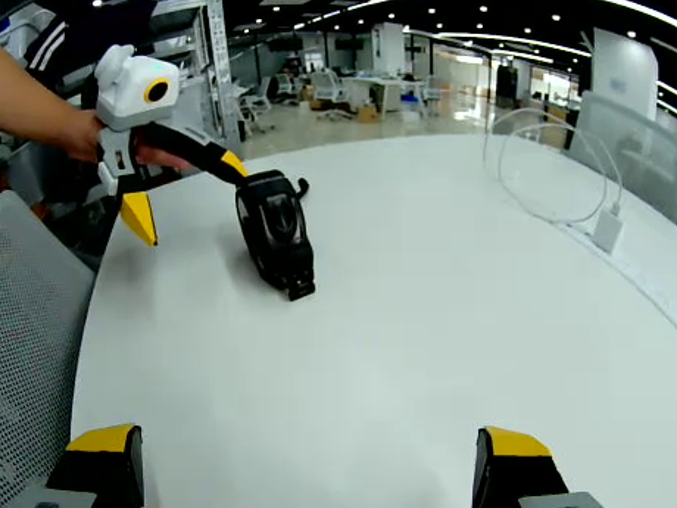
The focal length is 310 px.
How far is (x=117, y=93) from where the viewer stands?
0.650 ft

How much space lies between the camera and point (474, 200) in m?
0.40

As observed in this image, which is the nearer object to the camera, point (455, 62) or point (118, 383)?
point (118, 383)

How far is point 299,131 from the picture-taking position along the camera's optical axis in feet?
12.42

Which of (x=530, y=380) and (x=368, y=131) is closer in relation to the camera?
(x=530, y=380)

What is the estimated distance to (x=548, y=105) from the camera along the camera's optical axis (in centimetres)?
427.6

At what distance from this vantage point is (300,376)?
0.19m

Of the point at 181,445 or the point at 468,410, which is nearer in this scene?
the point at 181,445

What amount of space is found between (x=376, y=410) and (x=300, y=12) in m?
6.57

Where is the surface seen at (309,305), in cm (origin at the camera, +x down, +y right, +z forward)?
(4.1, -2.3, 24.4)

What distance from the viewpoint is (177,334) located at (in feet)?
0.72

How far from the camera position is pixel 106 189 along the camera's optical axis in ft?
0.72

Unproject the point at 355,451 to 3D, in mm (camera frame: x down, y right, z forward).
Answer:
(107, 11, 145)

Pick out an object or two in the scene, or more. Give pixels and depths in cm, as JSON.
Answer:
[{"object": "tape measure", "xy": [278, 231], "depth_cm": 24.0}]

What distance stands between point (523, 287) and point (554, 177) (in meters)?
0.43

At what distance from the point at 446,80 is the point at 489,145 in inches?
214.36

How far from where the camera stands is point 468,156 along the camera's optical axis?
58.4 centimetres

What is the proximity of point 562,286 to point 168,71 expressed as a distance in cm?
42.9
